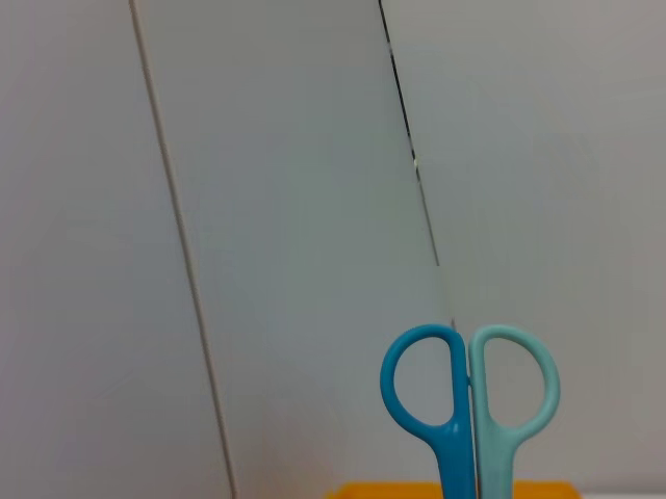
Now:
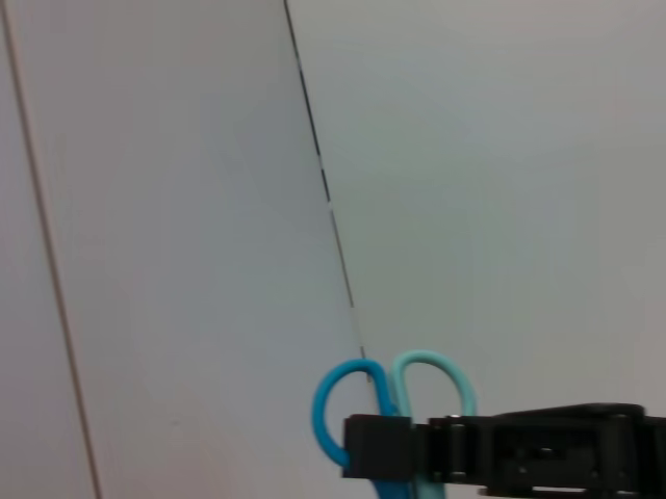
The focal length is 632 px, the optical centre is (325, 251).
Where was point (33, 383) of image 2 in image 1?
[156, 359]
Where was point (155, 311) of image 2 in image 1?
[255, 293]
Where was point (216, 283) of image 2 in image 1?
[307, 267]
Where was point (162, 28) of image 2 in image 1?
[252, 22]
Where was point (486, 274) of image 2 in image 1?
[568, 256]
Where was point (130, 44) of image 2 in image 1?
[225, 39]
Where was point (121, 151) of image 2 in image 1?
[220, 142]
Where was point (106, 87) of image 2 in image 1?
[206, 82]
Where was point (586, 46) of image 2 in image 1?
out of view
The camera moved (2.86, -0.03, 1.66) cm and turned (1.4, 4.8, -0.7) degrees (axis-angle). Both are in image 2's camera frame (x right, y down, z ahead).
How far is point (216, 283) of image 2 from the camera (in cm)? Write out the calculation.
In image 1: (307, 267)
Lens distortion: small
Without the rotation = (307, 267) rotated by (-1.4, -4.8, 0.7) degrees = (253, 282)
Parallax in x = 253 - 216 = 37 px
Pixels from centre = 253 - 325 = -72 px
Depth = (focal length * move right - pixels from centre * move ahead) / parallax = (632 * 2.86 - (-72) * 1.66) / 37 = (1807.52 - (-119.52)) / 37 = 1927.04 / 37 = 52.1 cm
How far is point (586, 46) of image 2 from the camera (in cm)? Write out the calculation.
In image 1: out of view, so can't triangulate
Depth by eye ≈ 64.0 cm
